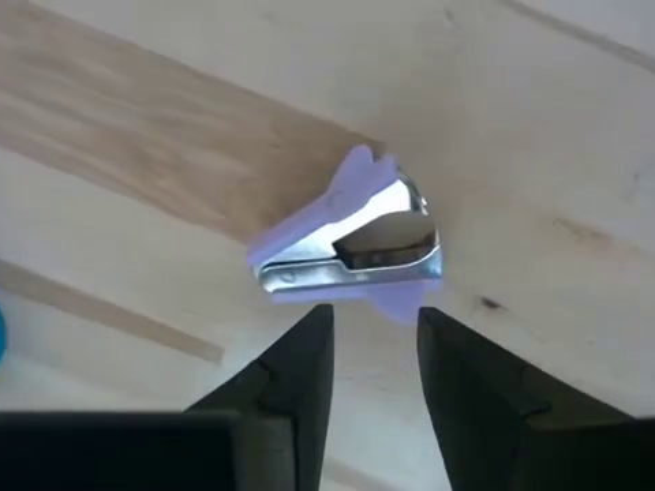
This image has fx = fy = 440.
which farther the spot at pixel (292, 156) or the spot at pixel (202, 295) ... The spot at pixel (202, 295).
which farther the spot at pixel (187, 463) or the spot at pixel (633, 44) ... The spot at pixel (633, 44).
which farther the spot at pixel (530, 373) or the lilac staple remover at (355, 246) ... The lilac staple remover at (355, 246).
which farther the spot at pixel (553, 448) or the spot at pixel (36, 341) ... The spot at pixel (36, 341).
